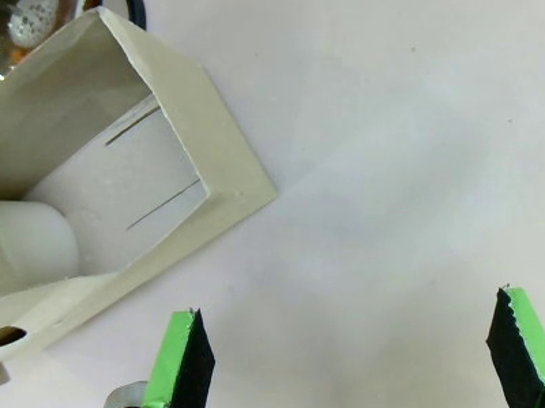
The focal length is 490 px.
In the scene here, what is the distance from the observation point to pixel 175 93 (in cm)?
17.9

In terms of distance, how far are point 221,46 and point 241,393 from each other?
0.182 meters

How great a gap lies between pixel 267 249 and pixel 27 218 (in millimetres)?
128

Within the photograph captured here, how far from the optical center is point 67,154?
26.7 centimetres

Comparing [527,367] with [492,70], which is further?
[492,70]

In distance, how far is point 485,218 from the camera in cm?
21.8

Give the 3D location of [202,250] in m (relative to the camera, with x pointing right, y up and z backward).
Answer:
(-0.036, -0.024, -0.251)

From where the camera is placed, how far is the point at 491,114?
0.219 meters

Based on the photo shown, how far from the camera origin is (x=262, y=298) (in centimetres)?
24.2

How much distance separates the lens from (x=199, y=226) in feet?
0.642

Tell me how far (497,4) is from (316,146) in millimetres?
119

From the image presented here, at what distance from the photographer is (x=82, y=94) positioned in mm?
221

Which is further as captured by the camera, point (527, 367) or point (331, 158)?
point (331, 158)

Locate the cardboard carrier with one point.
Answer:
(195, 128)

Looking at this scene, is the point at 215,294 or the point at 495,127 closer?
the point at 495,127

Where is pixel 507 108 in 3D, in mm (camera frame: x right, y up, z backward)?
(113, 46, -217)

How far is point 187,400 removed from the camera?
113mm

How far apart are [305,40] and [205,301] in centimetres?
14.3
